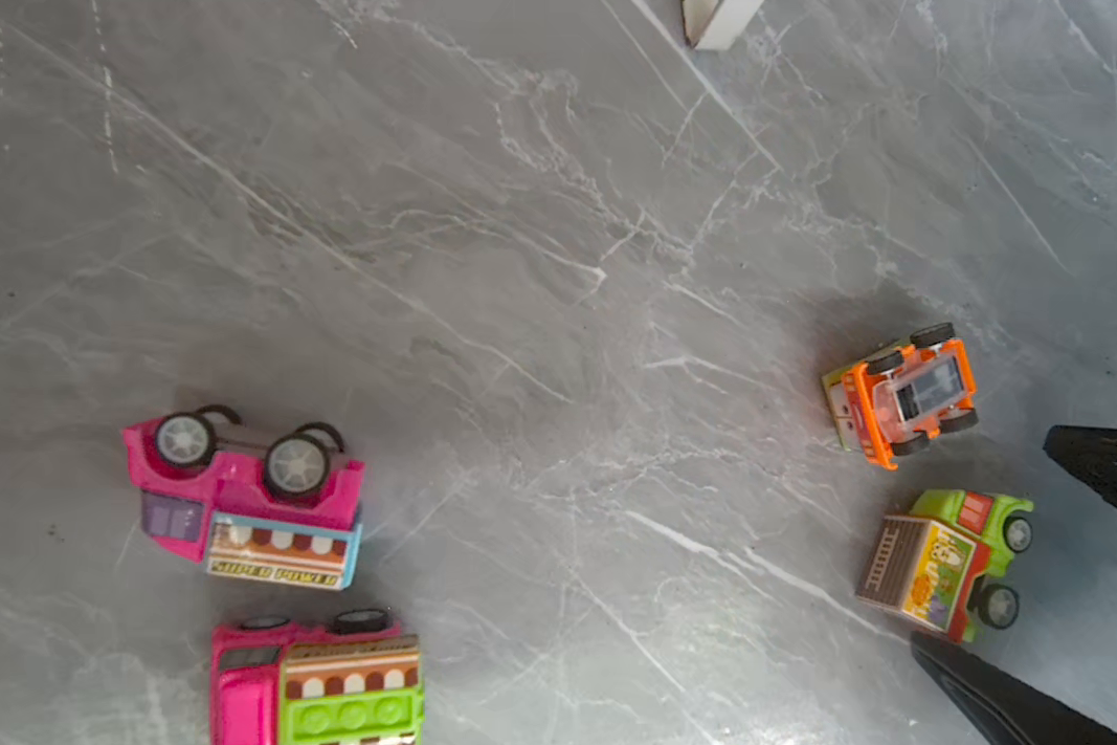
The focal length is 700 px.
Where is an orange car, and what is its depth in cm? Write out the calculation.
Location: (900, 396)
Edges: (881, 350), (927, 444)
Apparent size = √((927 - 881)² + (444 - 350)²) = 105 px
Actual size ≈ 3.0 cm
Distance from the camera = focal length · actual size / apparent size = 700 · 3.0 / 105 = 20.0 cm
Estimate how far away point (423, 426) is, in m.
0.192
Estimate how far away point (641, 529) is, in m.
0.212
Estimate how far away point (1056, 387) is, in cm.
26.7
